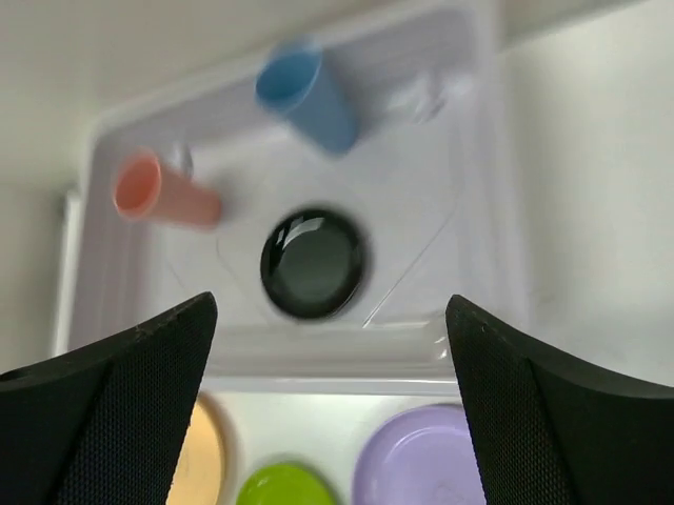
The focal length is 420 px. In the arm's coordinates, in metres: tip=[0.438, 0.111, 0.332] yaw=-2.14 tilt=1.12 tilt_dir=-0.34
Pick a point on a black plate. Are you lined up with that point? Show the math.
Black plate: pixel (313, 263)
Spot straight below the gripper: (475, 322)
Error right in the image ≈ -0.194 m
Error up in the image ≈ 0.074 m
Image right, in the arm's axes = (cos(yaw), sin(yaw)) = (cos(-2.14), sin(-2.14)) = (-0.539, -0.842)
Image up, in the arm's axes = (-sin(yaw), cos(yaw)) = (0.842, -0.539)
Move = error right · image right + error up · image up = -0.194 · (-0.539, -0.842) + 0.074 · (0.842, -0.539) = (0.167, 0.123) m
New position = tip + move = (0.438, 0.111) + (0.167, 0.123) = (0.605, 0.234) m
Length of the move = √(0.167² + 0.123²) = 0.207 m
Lined up (within 0.02 m)? 0.207 ≥ 0.02, so no
